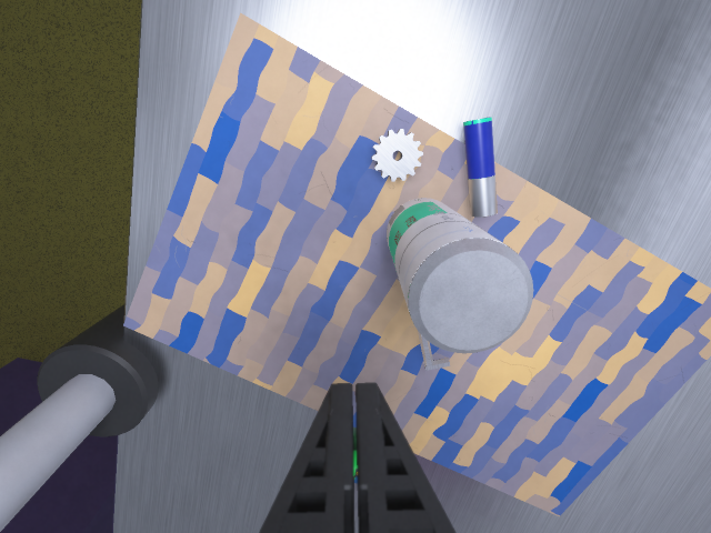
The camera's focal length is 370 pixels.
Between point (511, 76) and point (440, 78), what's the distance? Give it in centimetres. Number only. 4.8
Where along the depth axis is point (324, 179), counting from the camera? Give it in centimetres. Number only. 27.1
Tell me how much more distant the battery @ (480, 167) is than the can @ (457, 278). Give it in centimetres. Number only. 9.9
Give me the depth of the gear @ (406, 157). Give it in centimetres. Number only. 25.5
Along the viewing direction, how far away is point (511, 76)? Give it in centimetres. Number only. 25.0
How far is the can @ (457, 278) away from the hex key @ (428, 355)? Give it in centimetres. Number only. 17.2
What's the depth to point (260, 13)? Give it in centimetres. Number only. 23.9
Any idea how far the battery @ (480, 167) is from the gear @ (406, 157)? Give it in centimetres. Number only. 5.0
